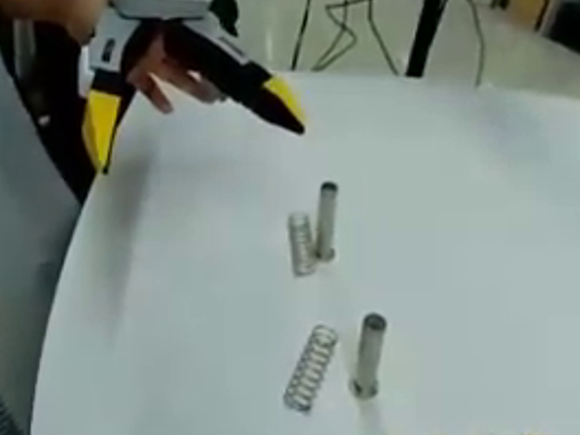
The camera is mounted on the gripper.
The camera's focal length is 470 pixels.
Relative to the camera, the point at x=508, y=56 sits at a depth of three hundred twenty-eight centimetres.
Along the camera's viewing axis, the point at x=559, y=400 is twenty-three centimetres out.
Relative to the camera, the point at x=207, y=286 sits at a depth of thirty-one centimetres.
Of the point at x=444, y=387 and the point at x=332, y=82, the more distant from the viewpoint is the point at x=332, y=82.
